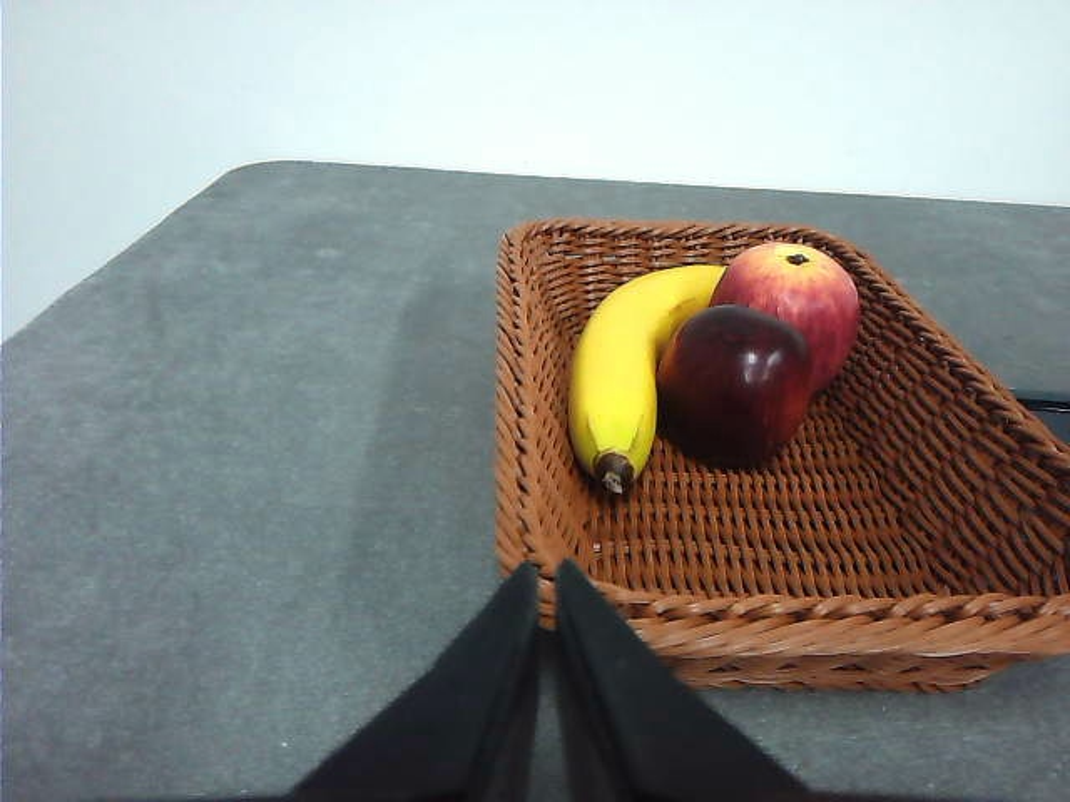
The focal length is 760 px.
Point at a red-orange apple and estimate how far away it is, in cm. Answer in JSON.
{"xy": [789, 293], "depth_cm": 33.5}
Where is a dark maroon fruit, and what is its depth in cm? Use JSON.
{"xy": [733, 380], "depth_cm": 29.8}
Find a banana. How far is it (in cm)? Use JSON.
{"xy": [622, 366], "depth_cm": 31.6}
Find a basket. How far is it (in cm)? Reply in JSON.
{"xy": [786, 625], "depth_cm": 19.4}
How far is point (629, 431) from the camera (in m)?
0.29
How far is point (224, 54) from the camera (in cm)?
64.1
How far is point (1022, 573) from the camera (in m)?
0.25
